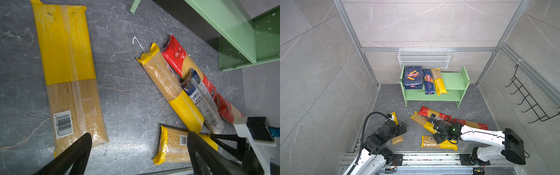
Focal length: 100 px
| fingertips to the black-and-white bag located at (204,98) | 13 inches |
